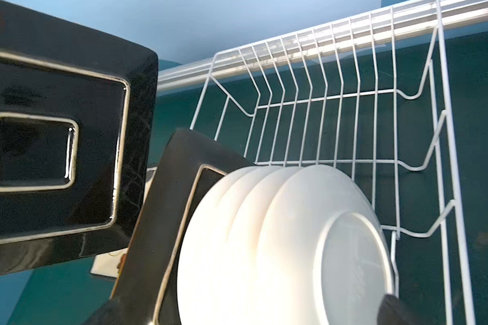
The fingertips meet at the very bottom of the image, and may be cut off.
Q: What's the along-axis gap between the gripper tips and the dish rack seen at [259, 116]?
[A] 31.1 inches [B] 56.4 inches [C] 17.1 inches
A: C
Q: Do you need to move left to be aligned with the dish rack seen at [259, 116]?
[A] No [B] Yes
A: A
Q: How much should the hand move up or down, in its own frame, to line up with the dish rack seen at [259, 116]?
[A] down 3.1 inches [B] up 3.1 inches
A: A
